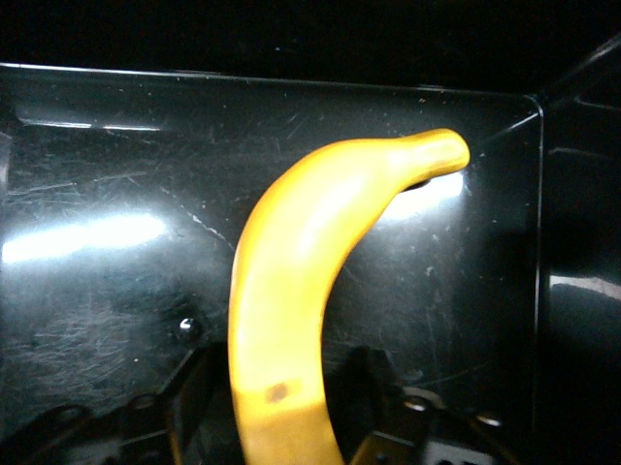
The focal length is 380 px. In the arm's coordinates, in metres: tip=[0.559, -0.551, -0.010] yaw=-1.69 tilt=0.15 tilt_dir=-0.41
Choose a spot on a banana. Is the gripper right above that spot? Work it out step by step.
Banana: at (313, 215)
Going straight down, the gripper lands at: (289, 378)
Error right in the image: about 0.010 m
Error up in the image: about 0.068 m
Image right, in the arm's axes = (cos(yaw), sin(yaw)) = (cos(-1.69), sin(-1.69)) = (-0.119, -0.993)
Image up, in the arm's axes = (-sin(yaw), cos(yaw)) = (0.993, -0.119)
Move = error right * image right + error up * image up = 0.010 * (-0.119, -0.993) + 0.068 * (0.993, -0.119) = (0.066, -0.018) m
New position = tip + move = (0.559, -0.551) + (0.066, -0.018) = (0.625, -0.569) m
Length of the move = sqrt(0.066^2 + (-0.018)^2) = 0.068 m
Lined up (within 0.02 m)? 0.068 >= 0.02, so no
